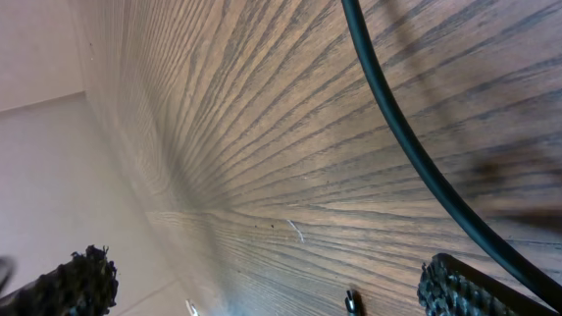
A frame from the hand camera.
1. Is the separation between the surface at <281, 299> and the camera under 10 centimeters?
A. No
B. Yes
A
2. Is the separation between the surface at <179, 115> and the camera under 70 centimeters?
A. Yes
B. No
A
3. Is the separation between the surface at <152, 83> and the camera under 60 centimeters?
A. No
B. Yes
B
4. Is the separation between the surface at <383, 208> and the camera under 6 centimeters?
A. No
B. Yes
A
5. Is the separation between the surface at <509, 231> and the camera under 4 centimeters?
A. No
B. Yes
A
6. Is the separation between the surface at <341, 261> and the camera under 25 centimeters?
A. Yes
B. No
A
